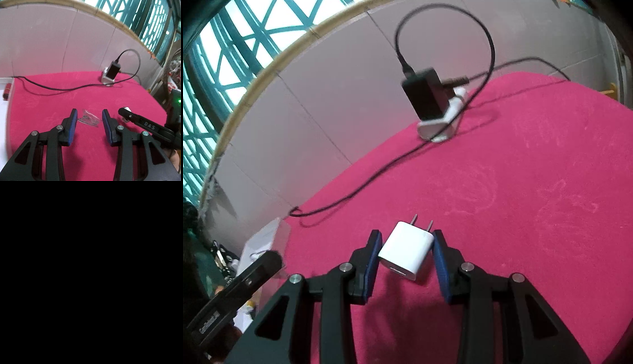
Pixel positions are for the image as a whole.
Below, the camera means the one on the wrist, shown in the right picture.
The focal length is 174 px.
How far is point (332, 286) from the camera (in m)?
0.061
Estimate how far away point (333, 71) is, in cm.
23.1
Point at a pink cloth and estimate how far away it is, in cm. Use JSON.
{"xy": [521, 196], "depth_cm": 12.4}
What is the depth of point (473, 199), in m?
0.149
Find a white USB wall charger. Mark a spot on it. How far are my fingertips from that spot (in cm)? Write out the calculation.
Where the fingertips would meet: at (407, 237), depth ≈ 12.9 cm
White USB wall charger: at (408, 251), depth ≈ 9.8 cm
Forward = object depth − fingertip depth = 9.8 − 12.9 = -3.1 cm
Right of the fingertips ≈ 0.0 cm
Down from the fingertips ≈ 0.0 cm
Total distance = √(forward² + right² + down²) = √((-3.1)² + 0.0² + 0.0²) = 3.1 cm
